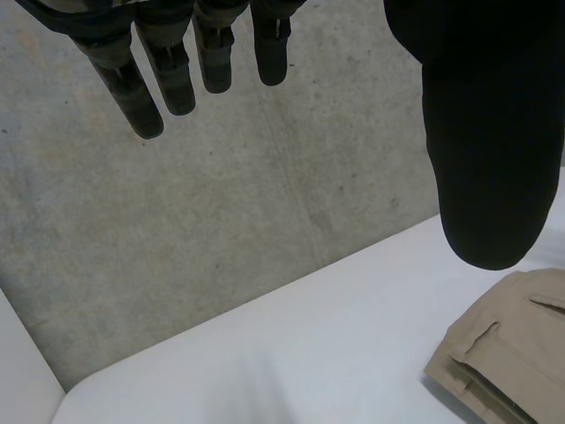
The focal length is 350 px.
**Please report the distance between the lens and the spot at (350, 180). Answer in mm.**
roughly 763 mm

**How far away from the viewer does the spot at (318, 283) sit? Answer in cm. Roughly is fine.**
roughly 72 cm

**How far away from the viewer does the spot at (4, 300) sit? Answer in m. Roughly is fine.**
roughly 0.60 m

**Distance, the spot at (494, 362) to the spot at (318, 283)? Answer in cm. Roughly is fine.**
roughly 41 cm

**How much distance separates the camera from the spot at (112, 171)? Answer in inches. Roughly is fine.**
roughly 25 in

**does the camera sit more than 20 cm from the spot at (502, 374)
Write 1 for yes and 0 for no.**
1

